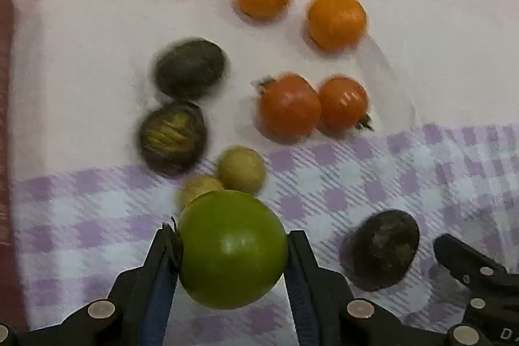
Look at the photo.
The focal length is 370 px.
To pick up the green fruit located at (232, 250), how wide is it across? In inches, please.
1.3 in
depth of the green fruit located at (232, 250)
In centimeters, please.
10.6 cm
